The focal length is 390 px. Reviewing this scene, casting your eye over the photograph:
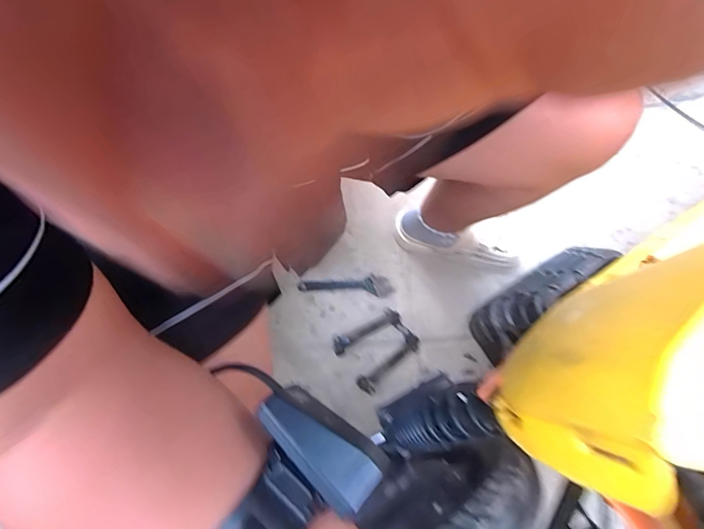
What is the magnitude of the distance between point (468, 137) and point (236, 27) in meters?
0.28

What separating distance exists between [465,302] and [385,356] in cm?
20.9

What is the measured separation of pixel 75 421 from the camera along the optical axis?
0.603 ft

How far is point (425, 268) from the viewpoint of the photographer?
0.87m

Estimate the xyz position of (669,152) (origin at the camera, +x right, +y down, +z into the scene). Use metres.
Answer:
(0.797, -0.284, 0.991)

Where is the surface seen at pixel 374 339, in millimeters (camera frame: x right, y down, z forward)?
(46, 152, 815)

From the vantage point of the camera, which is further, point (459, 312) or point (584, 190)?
point (584, 190)

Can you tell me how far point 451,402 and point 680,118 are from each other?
1058mm

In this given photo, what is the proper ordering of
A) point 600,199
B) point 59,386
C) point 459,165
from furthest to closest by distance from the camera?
point 600,199, point 459,165, point 59,386

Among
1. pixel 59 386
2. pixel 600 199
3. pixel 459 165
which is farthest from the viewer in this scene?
pixel 600 199

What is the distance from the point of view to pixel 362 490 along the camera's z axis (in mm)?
198

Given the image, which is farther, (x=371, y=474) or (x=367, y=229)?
(x=367, y=229)

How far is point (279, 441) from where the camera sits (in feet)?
0.69

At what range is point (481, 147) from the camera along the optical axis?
1.399ft

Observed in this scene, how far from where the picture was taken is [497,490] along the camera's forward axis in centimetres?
39.7

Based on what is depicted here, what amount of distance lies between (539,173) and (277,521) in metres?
0.40

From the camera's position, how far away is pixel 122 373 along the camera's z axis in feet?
0.66

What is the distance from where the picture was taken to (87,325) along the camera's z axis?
0.20 metres

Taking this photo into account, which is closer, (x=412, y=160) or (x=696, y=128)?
(x=412, y=160)

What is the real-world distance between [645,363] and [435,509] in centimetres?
33.6

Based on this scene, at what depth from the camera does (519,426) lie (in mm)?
255

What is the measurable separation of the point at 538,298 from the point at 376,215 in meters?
0.39

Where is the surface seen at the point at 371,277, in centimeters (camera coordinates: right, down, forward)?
(4.1, 2.6, 84.2)
